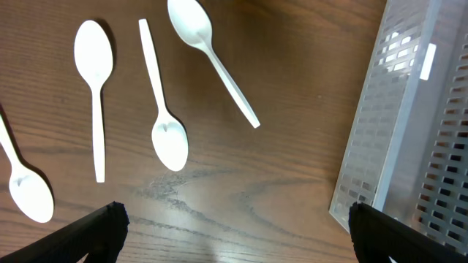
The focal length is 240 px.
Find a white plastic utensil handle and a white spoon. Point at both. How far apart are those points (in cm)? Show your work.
White plastic utensil handle: at (98, 125), depth ~ 25.5 cm
White spoon: at (168, 134), depth ~ 26.2 cm
Difference in the image plane ~ 7.5 cm
Depth difference = 26.2 - 25.5 = 0.7 cm
Distance = sqrt(difference in the image plane**2 + depth difference**2) = sqrt(7.5**2 + 0.7**2) = 7.5 cm
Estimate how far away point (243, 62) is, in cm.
27.0
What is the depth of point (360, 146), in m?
0.258
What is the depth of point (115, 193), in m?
0.262
